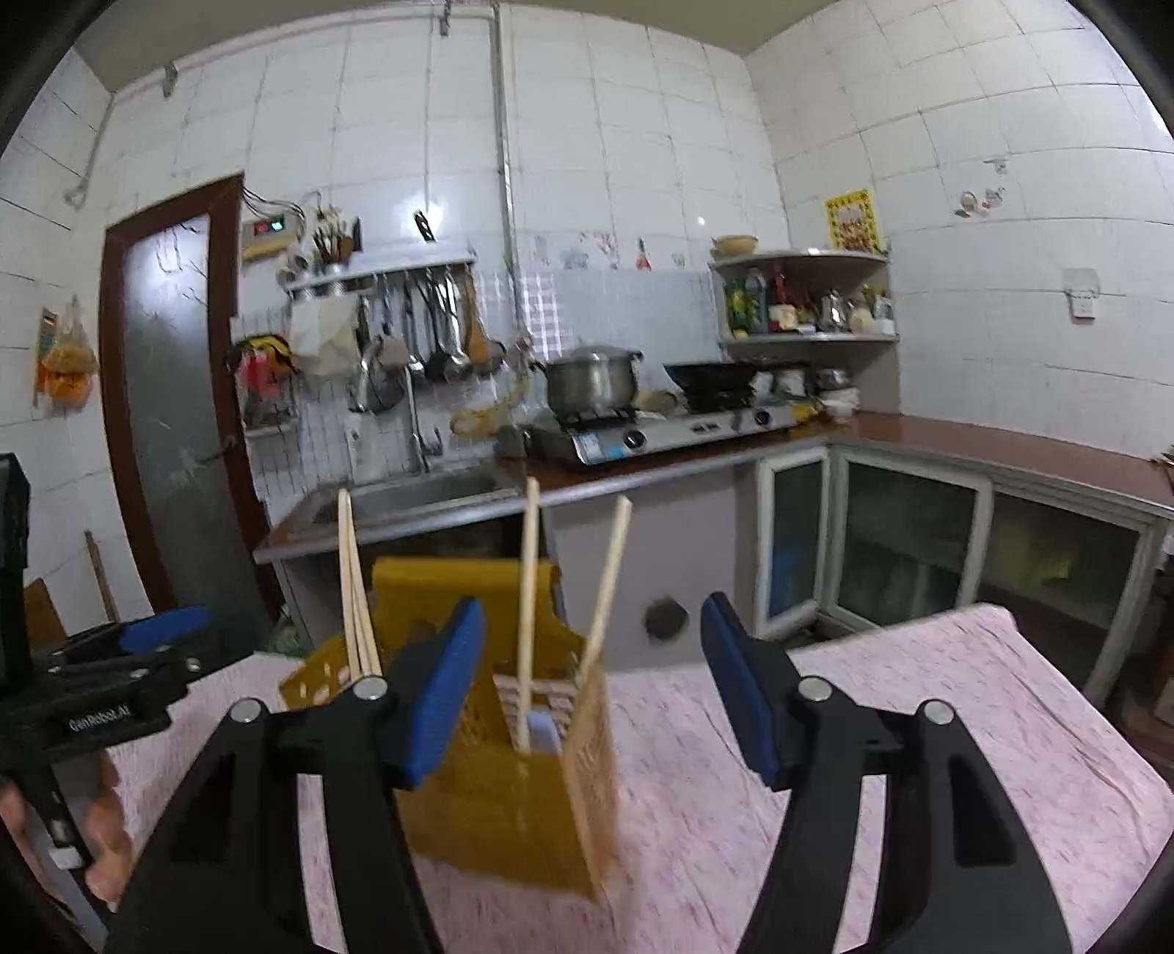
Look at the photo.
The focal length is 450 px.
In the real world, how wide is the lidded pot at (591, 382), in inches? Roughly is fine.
9 in
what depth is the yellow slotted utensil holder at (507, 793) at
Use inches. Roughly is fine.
6 in
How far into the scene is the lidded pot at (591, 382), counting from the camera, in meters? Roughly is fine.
1.12 m
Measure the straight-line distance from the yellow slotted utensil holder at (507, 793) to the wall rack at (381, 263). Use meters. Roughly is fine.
1.35 m
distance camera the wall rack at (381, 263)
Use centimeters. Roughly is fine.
111 cm
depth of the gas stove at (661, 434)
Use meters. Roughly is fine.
1.07 m
